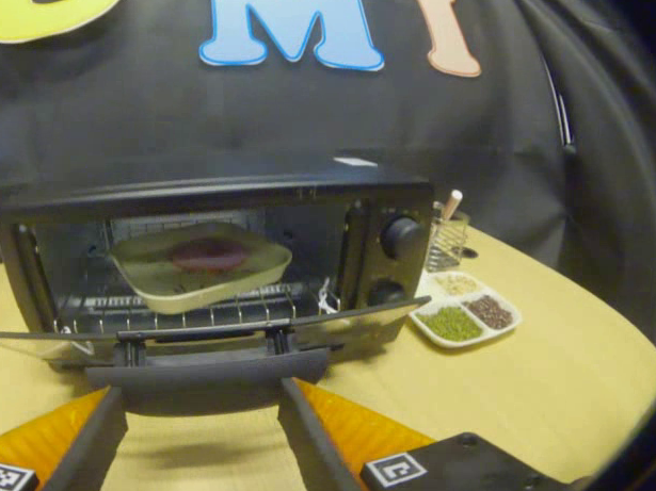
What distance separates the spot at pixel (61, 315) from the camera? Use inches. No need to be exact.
9 inches
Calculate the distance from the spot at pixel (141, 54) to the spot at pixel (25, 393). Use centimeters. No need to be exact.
59 centimeters
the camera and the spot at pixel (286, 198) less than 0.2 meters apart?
No
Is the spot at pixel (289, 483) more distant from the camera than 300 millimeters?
No
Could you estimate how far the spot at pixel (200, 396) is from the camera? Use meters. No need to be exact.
0.14 meters
